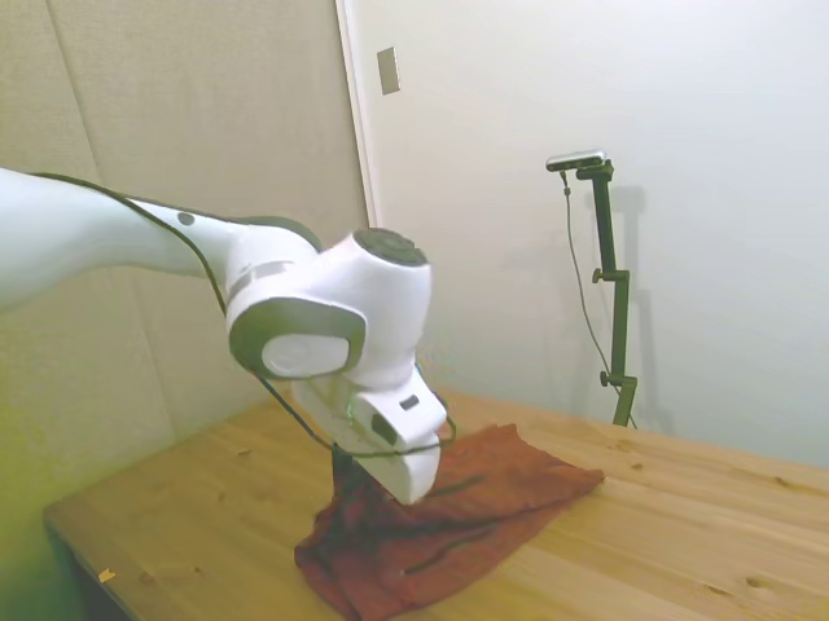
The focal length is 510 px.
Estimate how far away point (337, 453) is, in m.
0.585
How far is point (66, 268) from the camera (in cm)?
37.6
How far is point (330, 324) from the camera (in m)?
0.405
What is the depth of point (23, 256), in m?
0.326
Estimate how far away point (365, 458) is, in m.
0.535
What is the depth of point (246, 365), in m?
0.416
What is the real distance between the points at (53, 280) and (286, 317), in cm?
16.6
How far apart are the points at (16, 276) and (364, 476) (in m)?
0.390
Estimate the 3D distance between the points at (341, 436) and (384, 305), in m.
0.199
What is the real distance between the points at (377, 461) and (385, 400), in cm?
8.4
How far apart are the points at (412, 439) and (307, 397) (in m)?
0.168
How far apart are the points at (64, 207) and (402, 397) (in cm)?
31.2
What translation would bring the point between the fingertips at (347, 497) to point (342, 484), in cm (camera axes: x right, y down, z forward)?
-0.3, -2.3, -2.2
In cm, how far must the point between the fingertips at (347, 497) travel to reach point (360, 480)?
5.4
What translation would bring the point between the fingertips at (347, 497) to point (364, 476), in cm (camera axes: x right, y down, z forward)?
2.4, -3.7, -3.7
